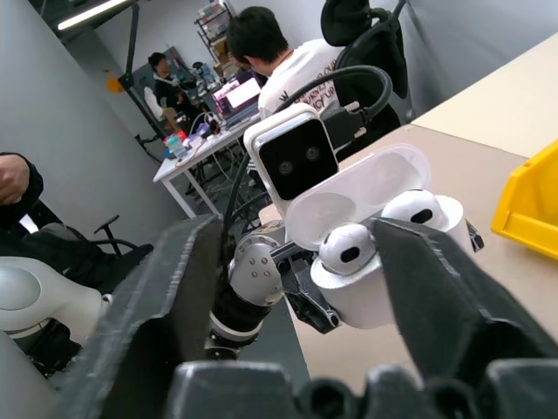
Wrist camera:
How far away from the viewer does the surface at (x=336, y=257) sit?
~118 mm
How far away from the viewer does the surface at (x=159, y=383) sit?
~68 mm
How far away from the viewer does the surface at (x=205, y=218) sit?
~89 mm
